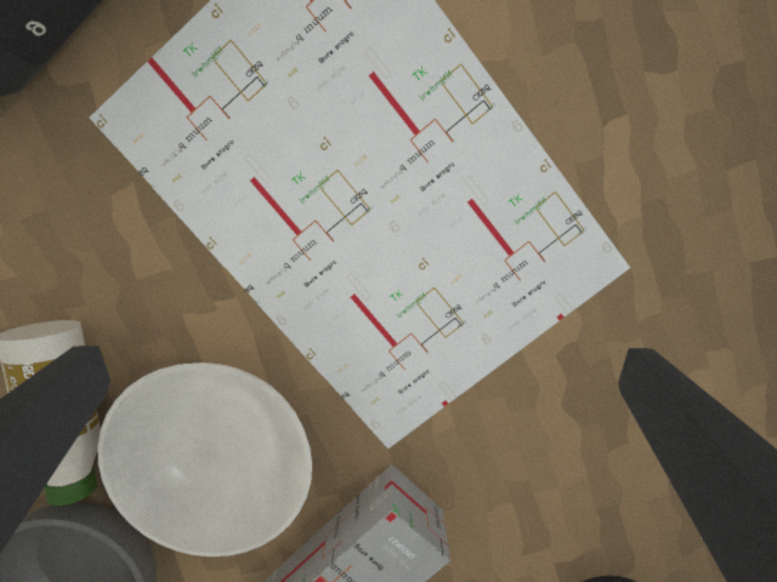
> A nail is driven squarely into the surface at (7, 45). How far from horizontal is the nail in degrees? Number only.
29
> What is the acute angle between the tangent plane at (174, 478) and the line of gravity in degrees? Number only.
47
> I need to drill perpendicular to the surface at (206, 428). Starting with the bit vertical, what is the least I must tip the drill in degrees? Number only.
0
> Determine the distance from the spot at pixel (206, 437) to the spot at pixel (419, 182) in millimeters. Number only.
233
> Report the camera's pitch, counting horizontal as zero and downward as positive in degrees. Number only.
78
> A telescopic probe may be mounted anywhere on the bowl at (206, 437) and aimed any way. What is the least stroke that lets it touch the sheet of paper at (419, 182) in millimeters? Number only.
32
